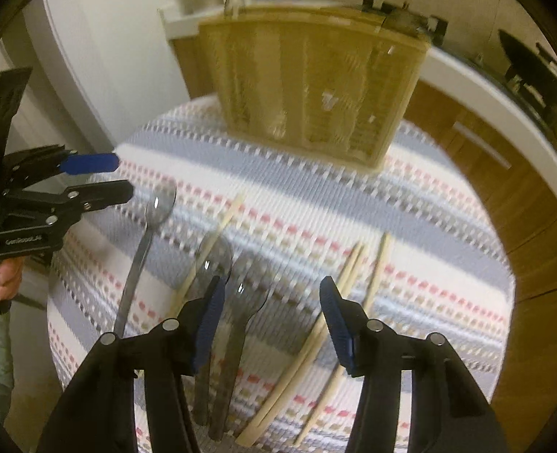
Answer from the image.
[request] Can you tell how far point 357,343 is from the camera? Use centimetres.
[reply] 7.2 centimetres, roughly.
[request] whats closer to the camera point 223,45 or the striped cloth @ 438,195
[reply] Should be point 223,45.
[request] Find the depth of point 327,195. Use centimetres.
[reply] Its depth is about 21.0 centimetres.
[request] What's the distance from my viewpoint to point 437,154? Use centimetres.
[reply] Maybe 23.1 centimetres.
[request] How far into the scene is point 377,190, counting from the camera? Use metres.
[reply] I'd say 0.210 metres.
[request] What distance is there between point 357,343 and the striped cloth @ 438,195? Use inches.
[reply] About 8.5 inches apart.
